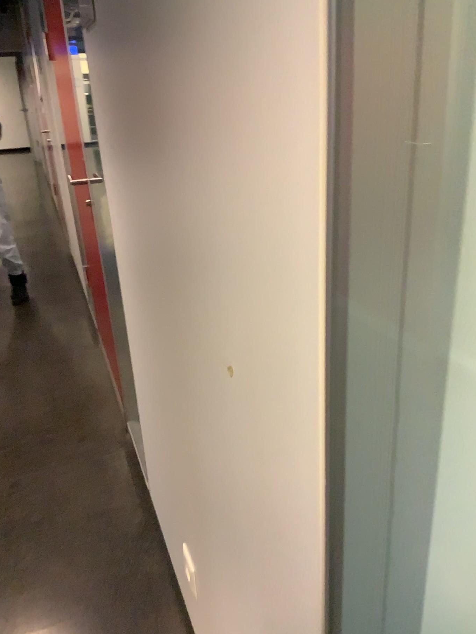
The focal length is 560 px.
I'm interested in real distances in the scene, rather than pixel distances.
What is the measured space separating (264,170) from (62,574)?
167 cm

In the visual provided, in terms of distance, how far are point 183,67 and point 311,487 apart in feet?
1.49

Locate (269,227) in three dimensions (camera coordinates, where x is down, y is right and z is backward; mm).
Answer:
(-72, 26, -452)

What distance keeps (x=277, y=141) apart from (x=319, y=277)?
0.36 ft

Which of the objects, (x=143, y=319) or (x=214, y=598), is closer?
(x=214, y=598)

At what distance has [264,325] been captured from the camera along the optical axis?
50cm

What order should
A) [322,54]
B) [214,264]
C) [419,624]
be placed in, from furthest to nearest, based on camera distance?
[214,264] > [419,624] > [322,54]

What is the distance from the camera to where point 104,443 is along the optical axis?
2356 mm

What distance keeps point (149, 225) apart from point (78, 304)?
3.08 m

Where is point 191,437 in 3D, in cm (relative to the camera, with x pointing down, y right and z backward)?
(20, -8, -95)

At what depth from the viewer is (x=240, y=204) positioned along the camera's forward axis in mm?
509

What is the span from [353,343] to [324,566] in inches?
8.2

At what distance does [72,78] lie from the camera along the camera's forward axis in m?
1.84

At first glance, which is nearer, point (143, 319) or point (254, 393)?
point (254, 393)

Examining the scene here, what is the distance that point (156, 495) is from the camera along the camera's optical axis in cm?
161

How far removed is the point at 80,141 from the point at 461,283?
1759 millimetres

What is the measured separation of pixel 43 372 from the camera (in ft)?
9.78

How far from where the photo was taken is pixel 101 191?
2134 mm

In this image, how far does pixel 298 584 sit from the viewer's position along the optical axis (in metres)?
0.54

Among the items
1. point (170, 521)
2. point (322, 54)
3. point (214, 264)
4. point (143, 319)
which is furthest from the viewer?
point (170, 521)

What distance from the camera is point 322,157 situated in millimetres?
349

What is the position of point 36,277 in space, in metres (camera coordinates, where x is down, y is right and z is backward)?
(-0.31, -1.58, -4.42)

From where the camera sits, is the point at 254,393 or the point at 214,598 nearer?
the point at 254,393
